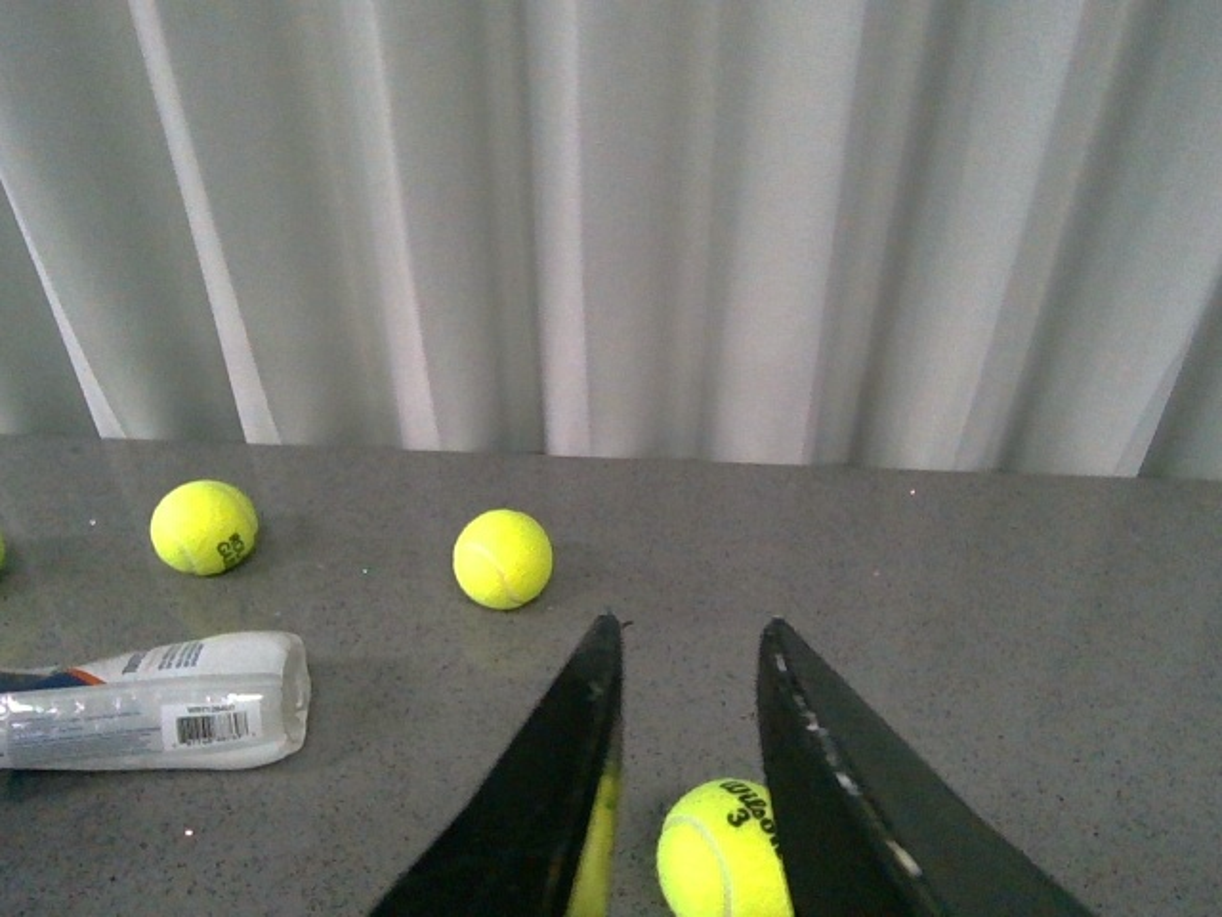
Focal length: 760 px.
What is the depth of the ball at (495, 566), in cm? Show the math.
Physical span ≈ 6.5 cm
Endpoints: (468, 594), (538, 524)
Span in the image = √((538 - 468)² + (594 - 524)²) = 99 px
Distance from the camera = focal length × physical span / span in the image = 760 × 6.5 / 99 = 49.9 cm
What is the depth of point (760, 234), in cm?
60.8
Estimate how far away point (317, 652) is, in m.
0.49
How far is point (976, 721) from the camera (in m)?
0.44
